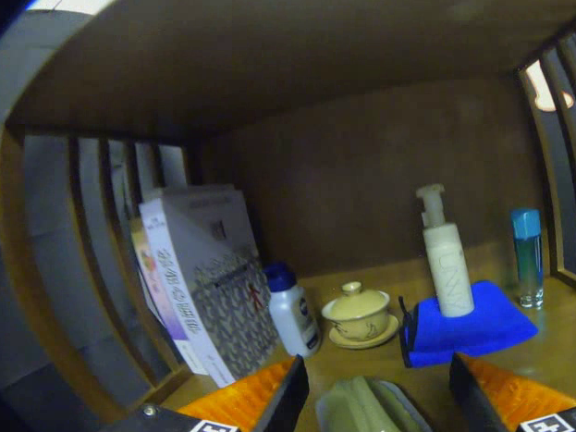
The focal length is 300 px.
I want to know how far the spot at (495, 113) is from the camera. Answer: About 33.2 centimeters
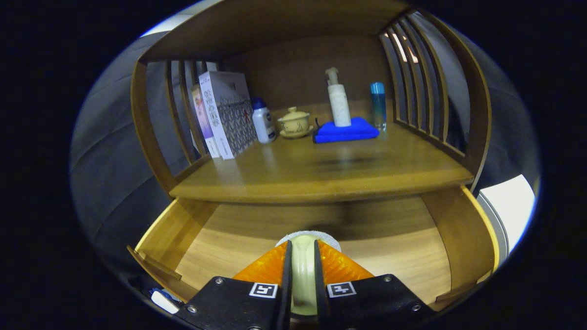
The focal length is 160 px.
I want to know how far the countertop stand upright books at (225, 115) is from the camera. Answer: About 32.8 centimeters
